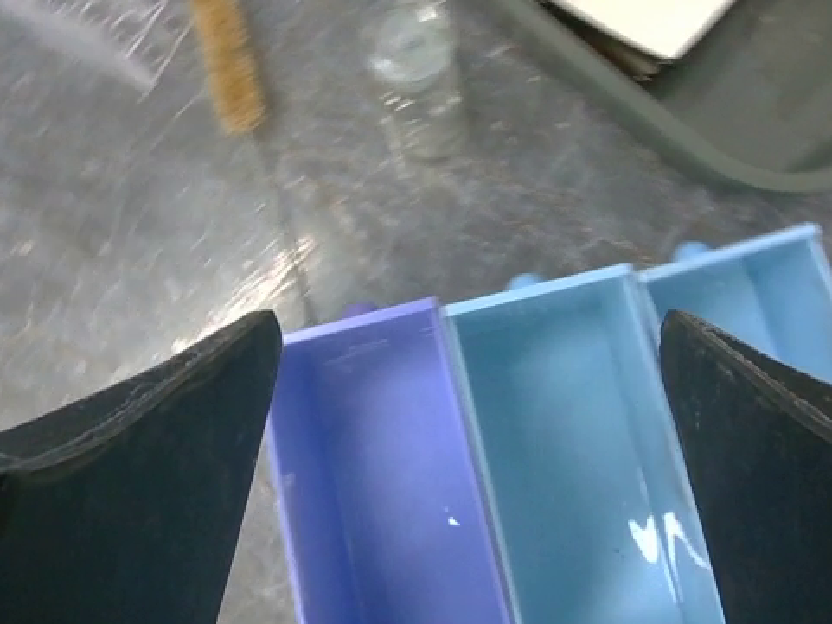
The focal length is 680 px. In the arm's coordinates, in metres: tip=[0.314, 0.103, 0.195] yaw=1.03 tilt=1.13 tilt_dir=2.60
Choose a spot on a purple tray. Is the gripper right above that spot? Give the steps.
Purple tray: at (386, 533)
Where the gripper would land: (472, 377)
Gap right in the picture ~ -0.039 m
Gap up in the picture ~ -0.069 m
Picture right, in the arm's axes = (cos(yaw), sin(yaw)) = (cos(1.03), sin(1.03)) = (0.515, 0.857)
Picture up, in the arm's axes = (-sin(yaw), cos(yaw)) = (-0.857, 0.515)
Move = gap right * picture right + gap up * picture up = -0.039 * (0.515, 0.857) + (-0.069) * (-0.857, 0.515) = (0.039, -0.069) m
New position = tip + move = (0.314, 0.103) + (0.039, -0.069) = (0.353, 0.034) m
Length of the move = sqrt(0.039**2 + (-0.069)**2) = 0.079 m
Lined up (within 0.02 m)? 0.079 >= 0.02, so no
